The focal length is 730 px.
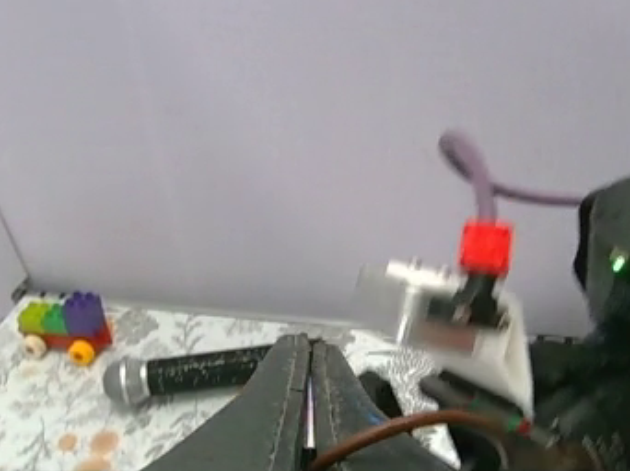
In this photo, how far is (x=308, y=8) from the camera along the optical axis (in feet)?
2.231

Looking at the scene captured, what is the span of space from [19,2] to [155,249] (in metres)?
0.311

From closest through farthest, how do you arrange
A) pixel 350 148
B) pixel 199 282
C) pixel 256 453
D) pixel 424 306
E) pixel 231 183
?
pixel 256 453
pixel 424 306
pixel 350 148
pixel 231 183
pixel 199 282

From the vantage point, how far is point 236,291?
895mm

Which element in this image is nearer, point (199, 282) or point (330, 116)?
point (330, 116)

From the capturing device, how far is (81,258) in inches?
36.60

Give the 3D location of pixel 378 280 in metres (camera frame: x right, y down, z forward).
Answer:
(0.024, 0.018, 0.278)

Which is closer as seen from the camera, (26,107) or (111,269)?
(26,107)

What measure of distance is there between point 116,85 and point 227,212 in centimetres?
18.2

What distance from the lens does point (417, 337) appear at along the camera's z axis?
25.8 cm

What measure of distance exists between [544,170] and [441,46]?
16.1 cm

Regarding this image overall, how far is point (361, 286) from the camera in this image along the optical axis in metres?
0.288

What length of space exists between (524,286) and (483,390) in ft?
1.780

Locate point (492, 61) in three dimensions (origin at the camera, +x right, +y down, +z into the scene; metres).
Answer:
(0.163, -0.159, 0.667)

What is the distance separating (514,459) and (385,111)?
51.0 cm

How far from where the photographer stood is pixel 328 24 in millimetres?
685

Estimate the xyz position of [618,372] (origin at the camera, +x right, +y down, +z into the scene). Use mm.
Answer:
(129, 58, 303)

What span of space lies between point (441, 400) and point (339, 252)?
524 mm

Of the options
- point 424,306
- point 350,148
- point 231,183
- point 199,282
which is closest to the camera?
point 424,306

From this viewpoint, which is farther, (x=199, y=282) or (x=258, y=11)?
(x=199, y=282)

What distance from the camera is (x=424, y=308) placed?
0.256 meters

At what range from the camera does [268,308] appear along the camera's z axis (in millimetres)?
898

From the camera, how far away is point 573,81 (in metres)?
0.659
